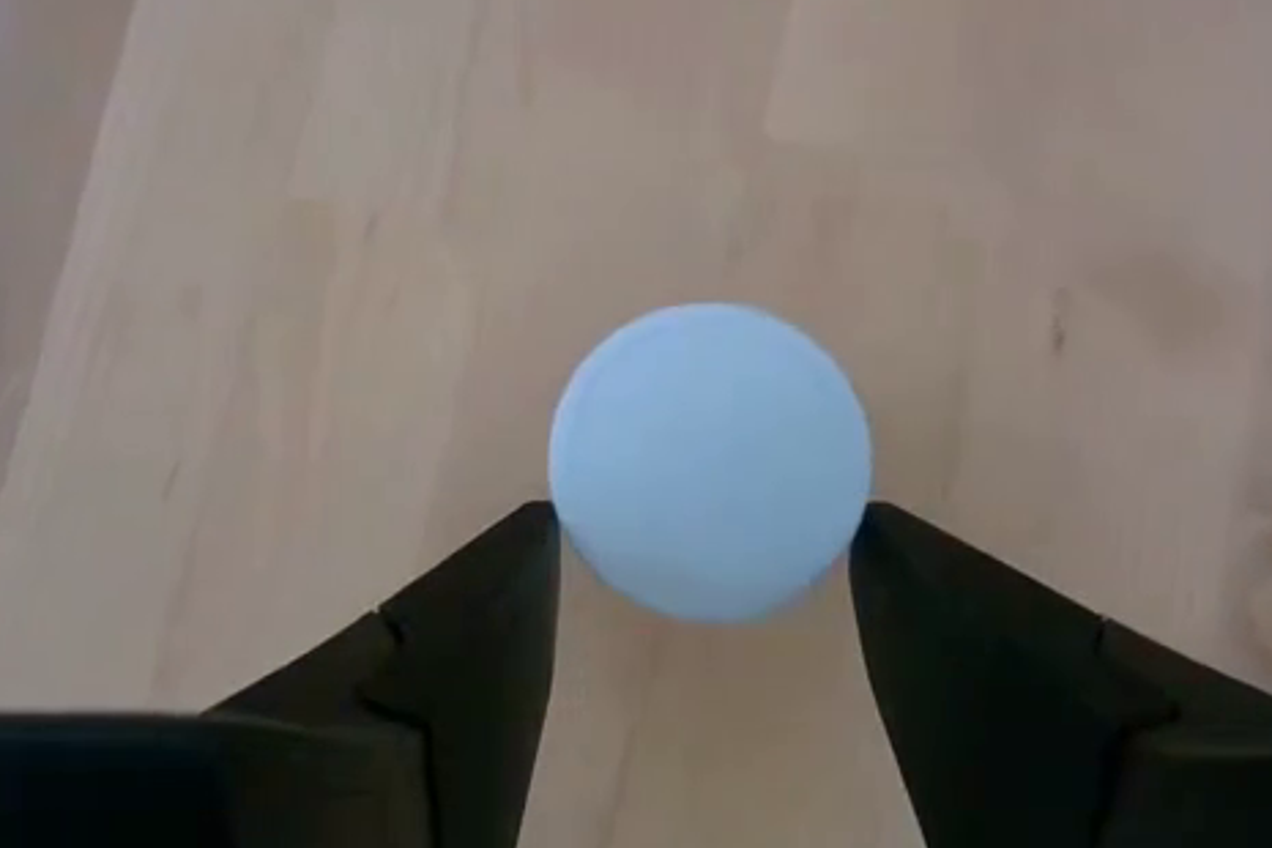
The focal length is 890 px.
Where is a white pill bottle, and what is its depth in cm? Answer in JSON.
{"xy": [707, 449], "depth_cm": 10.0}
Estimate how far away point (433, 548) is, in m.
0.169
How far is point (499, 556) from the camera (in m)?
0.088
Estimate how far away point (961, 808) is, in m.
0.077
